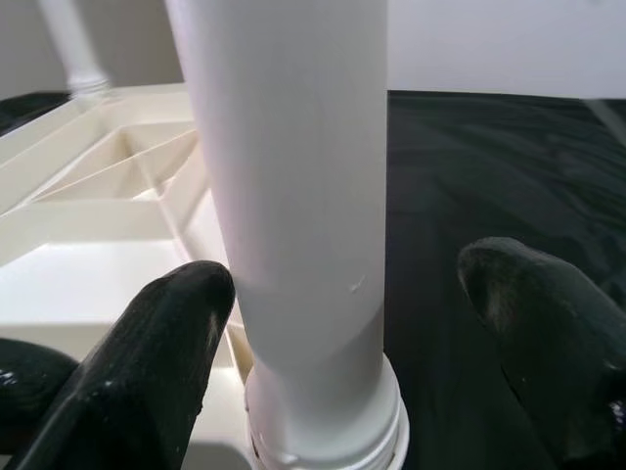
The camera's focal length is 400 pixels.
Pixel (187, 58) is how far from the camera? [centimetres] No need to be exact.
7 cm

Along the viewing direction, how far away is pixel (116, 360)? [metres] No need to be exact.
0.06 m

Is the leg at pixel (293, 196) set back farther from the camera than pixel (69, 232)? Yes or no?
no

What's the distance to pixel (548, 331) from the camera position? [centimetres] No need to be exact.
7 cm

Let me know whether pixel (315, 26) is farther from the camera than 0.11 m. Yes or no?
no

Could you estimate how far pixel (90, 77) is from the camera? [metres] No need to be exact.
0.48 m

